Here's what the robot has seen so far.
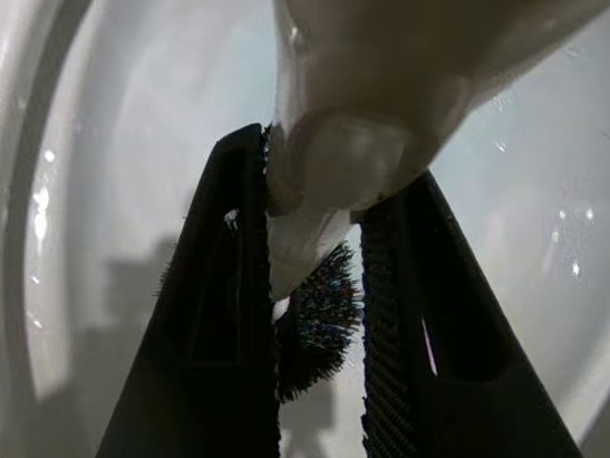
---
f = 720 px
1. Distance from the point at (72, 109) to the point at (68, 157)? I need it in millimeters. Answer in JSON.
{"answer_mm": 21}
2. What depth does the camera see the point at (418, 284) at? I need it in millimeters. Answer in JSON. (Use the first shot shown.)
{"answer_mm": 96}
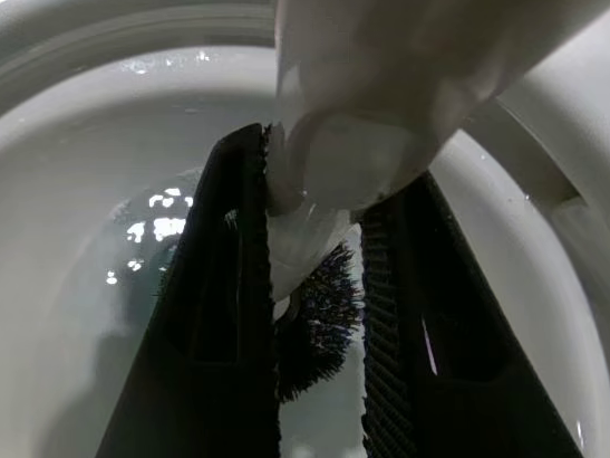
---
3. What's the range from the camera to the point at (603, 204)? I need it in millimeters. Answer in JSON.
{"answer_mm": 237}
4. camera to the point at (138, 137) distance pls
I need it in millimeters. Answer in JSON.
{"answer_mm": 280}
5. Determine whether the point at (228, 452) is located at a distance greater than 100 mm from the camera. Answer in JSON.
{"answer": false}
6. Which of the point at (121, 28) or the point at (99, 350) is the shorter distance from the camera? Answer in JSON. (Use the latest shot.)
{"answer": "point at (121, 28)"}
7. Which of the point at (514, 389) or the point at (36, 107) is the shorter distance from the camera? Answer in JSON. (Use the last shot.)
{"answer": "point at (514, 389)"}
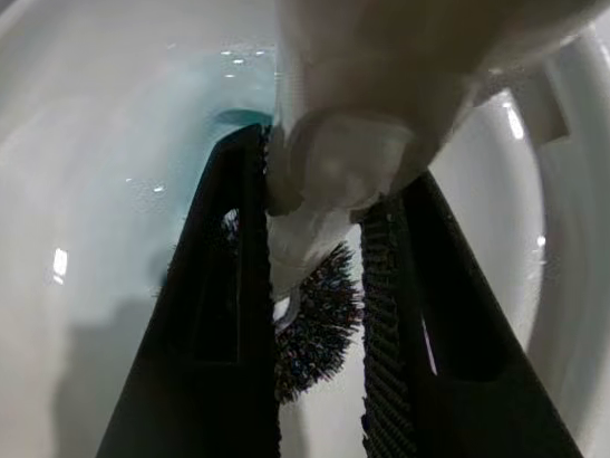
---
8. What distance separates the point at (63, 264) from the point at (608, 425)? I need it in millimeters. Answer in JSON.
{"answer_mm": 260}
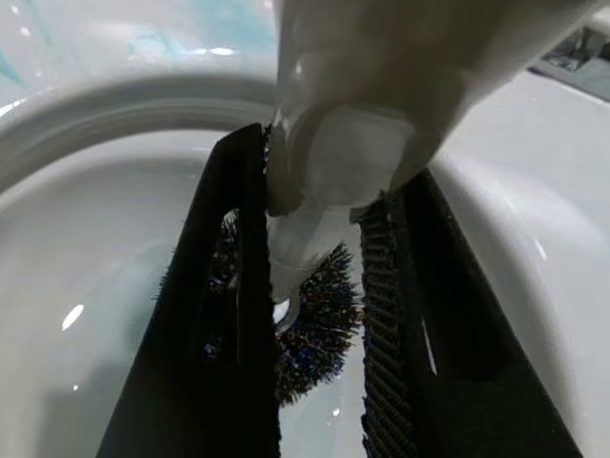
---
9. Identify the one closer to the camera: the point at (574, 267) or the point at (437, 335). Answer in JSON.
{"answer": "point at (437, 335)"}
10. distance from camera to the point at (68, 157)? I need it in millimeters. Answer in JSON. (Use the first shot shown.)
{"answer_mm": 307}
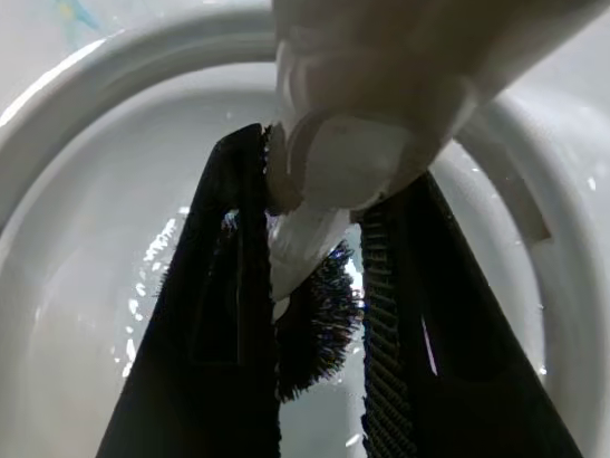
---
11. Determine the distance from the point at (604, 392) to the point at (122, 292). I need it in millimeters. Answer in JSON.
{"answer_mm": 258}
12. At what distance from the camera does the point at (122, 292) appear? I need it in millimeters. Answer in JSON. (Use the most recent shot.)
{"answer_mm": 423}
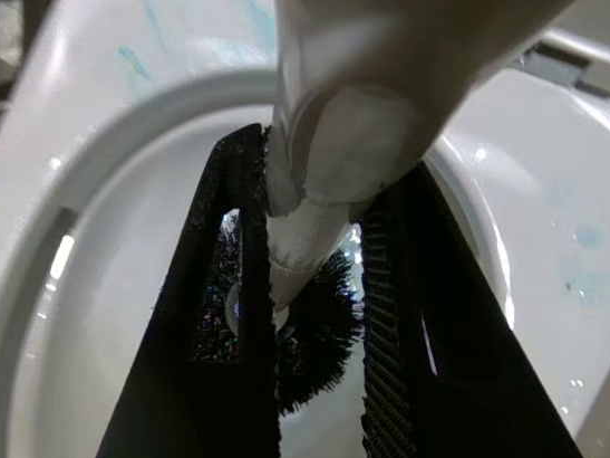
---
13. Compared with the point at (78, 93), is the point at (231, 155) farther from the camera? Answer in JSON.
{"answer": false}
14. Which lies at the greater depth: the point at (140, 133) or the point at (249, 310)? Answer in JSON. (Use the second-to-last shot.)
{"answer": "point at (140, 133)"}
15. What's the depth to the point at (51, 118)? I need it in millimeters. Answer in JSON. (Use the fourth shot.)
{"answer_mm": 275}
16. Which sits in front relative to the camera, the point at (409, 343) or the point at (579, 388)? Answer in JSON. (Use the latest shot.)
{"answer": "point at (409, 343)"}
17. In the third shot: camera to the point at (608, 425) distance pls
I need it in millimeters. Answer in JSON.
{"answer_mm": 275}
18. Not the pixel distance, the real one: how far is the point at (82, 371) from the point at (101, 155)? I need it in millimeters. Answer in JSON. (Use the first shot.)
{"answer_mm": 100}
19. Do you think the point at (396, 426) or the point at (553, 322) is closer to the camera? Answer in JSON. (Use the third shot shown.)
{"answer": "point at (396, 426)"}
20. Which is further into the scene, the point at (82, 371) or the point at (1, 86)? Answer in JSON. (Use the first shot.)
{"answer": "point at (82, 371)"}
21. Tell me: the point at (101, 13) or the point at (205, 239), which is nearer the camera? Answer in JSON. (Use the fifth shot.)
{"answer": "point at (205, 239)"}
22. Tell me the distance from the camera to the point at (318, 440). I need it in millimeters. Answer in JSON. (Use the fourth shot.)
{"answer_mm": 405}
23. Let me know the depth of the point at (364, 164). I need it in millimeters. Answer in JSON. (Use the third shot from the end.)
{"answer_mm": 91}
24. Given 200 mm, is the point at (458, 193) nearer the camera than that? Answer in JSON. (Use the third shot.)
{"answer": false}
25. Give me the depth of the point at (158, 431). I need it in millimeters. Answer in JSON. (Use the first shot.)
{"answer_mm": 76}
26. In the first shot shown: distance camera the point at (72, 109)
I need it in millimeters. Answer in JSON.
{"answer_mm": 302}
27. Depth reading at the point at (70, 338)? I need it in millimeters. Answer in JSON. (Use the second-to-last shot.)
{"answer_mm": 402}
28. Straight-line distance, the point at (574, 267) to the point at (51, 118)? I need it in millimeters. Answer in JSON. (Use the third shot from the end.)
{"answer_mm": 217}
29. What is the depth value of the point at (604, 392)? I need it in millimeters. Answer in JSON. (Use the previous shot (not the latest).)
{"answer_mm": 312}
